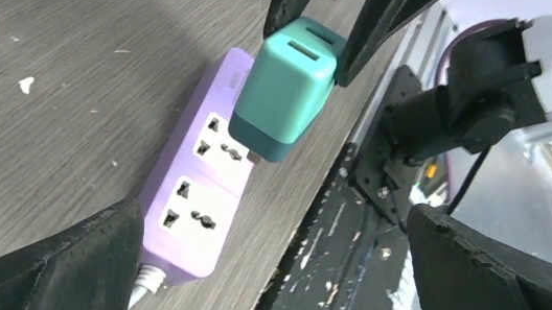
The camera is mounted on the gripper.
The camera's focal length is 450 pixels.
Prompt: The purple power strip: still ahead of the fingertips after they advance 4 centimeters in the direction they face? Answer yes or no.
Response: Yes.

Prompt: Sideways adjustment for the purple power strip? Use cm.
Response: Left: 4.7 centimeters.

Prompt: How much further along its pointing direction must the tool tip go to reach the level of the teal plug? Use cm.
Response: 3.6 centimeters.

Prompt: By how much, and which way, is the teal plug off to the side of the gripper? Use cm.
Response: Right: 0.5 centimeters.

